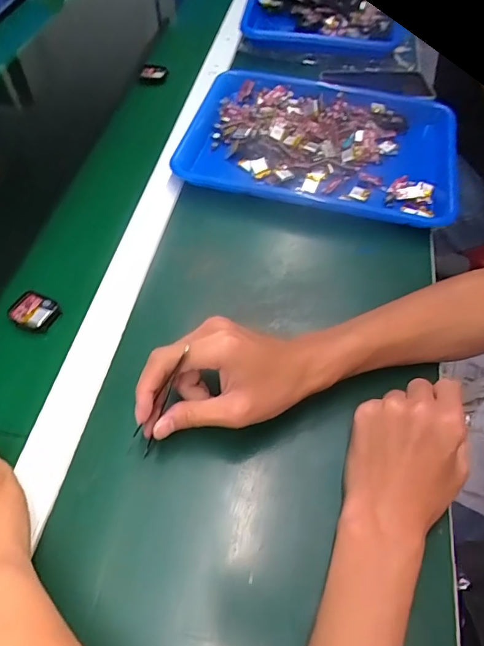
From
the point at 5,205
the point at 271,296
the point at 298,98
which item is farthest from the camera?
the point at 5,205

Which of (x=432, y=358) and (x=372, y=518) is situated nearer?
(x=372, y=518)

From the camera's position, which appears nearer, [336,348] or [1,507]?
[1,507]

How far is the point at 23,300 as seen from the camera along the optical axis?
452 mm

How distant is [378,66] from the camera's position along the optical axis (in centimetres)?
70.8

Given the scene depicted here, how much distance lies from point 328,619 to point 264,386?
151 mm

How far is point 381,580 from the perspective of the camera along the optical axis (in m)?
0.291

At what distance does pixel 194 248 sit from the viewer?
1.588 ft

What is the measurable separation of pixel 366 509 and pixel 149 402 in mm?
168

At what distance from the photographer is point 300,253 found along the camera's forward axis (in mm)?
502

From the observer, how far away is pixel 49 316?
0.445 metres

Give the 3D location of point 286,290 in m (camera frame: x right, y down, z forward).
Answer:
(0.045, -0.033, 0.470)

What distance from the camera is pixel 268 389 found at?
0.342 m

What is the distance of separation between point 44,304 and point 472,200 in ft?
2.300

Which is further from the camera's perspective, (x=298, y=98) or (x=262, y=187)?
(x=298, y=98)

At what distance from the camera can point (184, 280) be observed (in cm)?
45.2

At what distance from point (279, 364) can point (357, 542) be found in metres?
0.131

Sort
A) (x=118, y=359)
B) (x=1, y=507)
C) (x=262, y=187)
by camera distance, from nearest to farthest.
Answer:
(x=1, y=507) < (x=118, y=359) < (x=262, y=187)

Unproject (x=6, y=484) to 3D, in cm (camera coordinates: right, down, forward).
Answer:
(-16.0, 10.9, 31.2)

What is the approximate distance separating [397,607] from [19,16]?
107.9 cm

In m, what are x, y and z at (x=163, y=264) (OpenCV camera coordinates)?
(-0.077, -0.057, 0.450)

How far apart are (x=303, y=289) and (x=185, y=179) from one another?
19.6 centimetres

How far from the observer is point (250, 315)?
45.3 cm
